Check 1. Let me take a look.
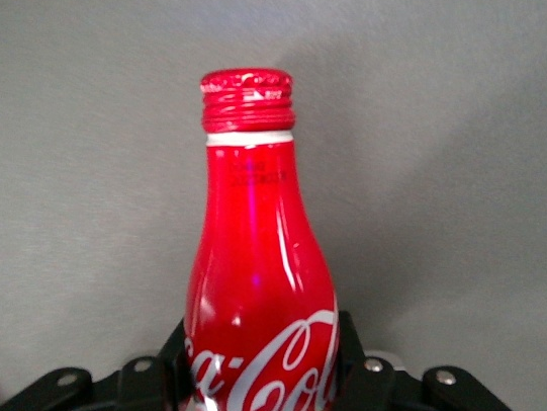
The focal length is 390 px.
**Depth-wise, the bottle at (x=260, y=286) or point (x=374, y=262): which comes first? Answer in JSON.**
{"answer": "bottle at (x=260, y=286)"}

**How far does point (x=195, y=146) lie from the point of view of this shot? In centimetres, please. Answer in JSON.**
{"answer_cm": 15.6}

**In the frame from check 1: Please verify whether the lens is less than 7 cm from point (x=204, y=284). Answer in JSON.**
{"answer": false}

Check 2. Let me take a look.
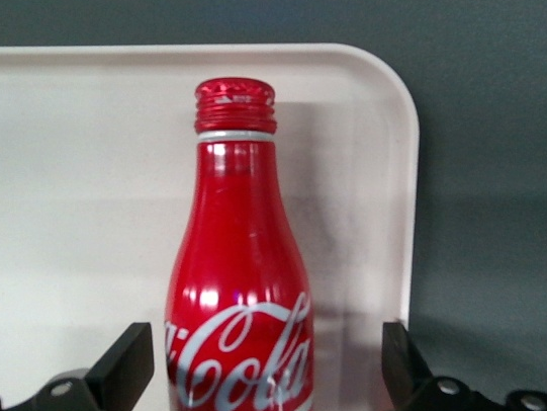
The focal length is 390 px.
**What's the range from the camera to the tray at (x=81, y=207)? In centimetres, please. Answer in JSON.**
{"answer_cm": 19.0}

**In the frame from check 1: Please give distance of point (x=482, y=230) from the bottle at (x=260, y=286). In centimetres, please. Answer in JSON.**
{"answer_cm": 10.5}

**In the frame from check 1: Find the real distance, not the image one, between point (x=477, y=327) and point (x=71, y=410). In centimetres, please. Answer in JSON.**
{"answer_cm": 15.3}

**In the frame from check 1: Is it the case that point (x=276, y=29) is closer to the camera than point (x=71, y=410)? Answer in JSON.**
{"answer": false}

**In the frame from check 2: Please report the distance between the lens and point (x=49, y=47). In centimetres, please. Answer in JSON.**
{"answer_cm": 19.0}

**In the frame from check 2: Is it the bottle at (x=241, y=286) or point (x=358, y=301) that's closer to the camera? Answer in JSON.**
{"answer": "bottle at (x=241, y=286)"}

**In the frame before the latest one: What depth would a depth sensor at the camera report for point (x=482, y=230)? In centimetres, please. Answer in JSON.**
{"answer_cm": 15.6}

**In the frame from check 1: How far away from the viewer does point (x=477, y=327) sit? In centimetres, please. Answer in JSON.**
{"answer_cm": 16.5}

